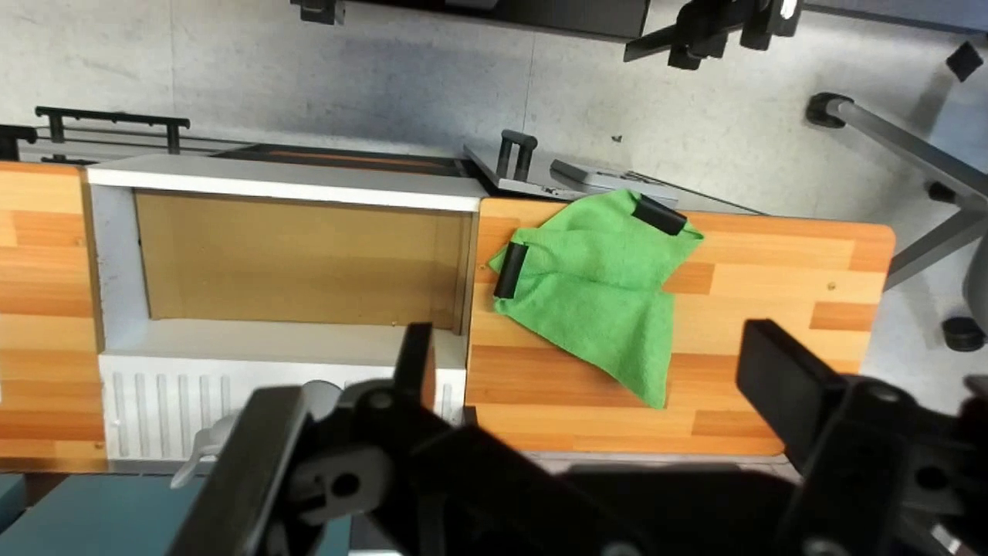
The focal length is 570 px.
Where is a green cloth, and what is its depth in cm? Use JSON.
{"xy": [595, 285], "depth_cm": 50.1}
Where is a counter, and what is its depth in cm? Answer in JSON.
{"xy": [779, 270], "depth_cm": 53.7}
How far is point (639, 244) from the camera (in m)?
0.495
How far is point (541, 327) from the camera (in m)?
0.518
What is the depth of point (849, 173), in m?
1.153
